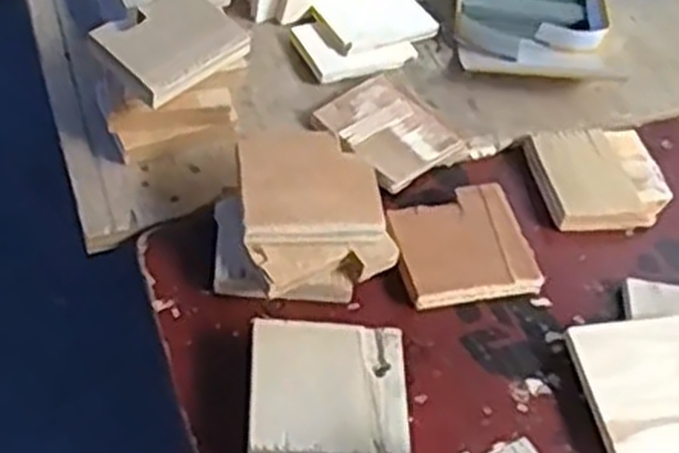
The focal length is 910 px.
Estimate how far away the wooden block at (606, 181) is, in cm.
69.1
